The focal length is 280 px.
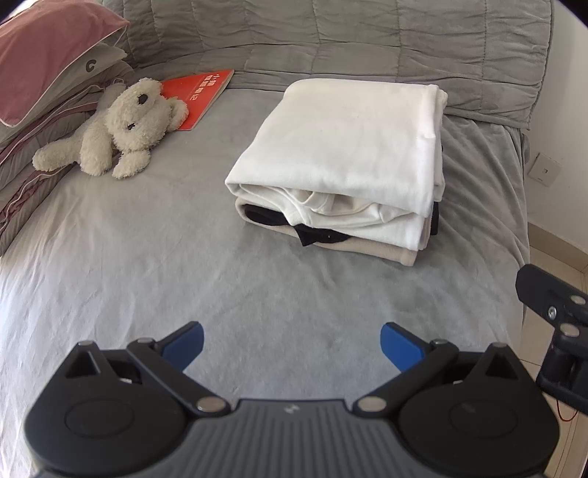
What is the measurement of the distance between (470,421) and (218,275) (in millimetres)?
258

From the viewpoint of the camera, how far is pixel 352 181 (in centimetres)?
19.2

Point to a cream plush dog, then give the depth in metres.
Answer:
(121, 128), 0.361 metres

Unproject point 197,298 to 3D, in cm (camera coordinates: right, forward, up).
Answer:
(-9.5, 26.4, -3.9)

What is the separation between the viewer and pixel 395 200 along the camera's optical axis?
0.598 ft

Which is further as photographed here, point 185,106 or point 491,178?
point 185,106

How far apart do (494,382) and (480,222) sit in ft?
0.842

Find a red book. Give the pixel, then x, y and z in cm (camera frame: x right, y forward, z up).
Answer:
(200, 93), at (-17.8, 44.2, 32.1)

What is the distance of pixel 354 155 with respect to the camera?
0.662 ft

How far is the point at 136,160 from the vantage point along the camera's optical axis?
375mm

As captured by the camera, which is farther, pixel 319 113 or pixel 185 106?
pixel 185 106

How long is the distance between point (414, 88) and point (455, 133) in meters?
0.158

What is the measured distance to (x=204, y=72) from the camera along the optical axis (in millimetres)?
472

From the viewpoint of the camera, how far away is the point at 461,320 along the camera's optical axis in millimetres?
208

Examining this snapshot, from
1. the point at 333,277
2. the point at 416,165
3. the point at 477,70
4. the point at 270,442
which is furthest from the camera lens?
the point at 477,70

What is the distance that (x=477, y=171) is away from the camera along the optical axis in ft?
0.915

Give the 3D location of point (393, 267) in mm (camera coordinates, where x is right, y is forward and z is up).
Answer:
(95, 246, -7)

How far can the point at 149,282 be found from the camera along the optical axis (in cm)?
28.3

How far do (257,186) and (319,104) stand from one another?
10.5 cm
